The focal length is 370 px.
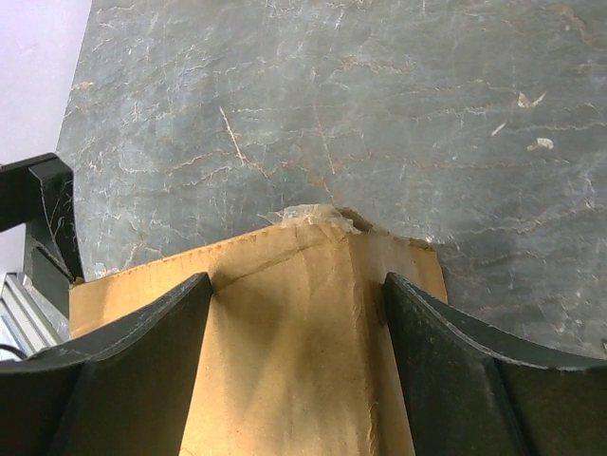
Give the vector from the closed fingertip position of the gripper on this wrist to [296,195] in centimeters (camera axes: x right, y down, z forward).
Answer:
(-0.2, -4.5, 12.4)

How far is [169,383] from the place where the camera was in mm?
101

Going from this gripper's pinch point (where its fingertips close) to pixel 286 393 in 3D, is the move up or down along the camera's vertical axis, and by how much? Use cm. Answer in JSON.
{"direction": "down", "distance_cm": 3.6}

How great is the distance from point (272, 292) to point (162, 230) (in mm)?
266

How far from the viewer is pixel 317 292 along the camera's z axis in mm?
124

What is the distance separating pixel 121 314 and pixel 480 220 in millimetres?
196

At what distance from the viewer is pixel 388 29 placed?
241 millimetres

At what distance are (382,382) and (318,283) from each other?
0.037 metres

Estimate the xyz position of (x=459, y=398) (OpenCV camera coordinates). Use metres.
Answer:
(0.034, 0.036, 0.079)

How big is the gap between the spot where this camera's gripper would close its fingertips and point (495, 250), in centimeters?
11.2

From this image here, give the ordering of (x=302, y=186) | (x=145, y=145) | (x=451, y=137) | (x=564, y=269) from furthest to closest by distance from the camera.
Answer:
(x=145, y=145), (x=302, y=186), (x=451, y=137), (x=564, y=269)

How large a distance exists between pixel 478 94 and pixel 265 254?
155mm

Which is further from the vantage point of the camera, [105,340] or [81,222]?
[81,222]

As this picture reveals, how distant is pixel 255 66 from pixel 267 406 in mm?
271

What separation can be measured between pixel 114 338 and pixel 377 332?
0.078 metres

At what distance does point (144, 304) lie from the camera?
181 millimetres

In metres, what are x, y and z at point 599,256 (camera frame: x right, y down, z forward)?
(0.136, 0.012, 0.167)

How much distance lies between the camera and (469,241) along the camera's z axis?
0.200 meters

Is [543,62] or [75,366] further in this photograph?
[543,62]

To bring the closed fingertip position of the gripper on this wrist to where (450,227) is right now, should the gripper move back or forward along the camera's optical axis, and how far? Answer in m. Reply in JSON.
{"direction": "forward", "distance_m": 0.058}

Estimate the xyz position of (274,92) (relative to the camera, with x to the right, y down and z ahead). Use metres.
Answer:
(-0.022, -0.109, 0.296)

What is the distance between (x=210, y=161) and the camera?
33.5cm

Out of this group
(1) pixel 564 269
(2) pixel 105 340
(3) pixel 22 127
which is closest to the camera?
(2) pixel 105 340

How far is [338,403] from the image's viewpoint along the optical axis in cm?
11.6

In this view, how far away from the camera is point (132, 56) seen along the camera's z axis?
0.439m

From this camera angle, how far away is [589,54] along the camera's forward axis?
177mm

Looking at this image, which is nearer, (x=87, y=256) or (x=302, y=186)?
(x=302, y=186)
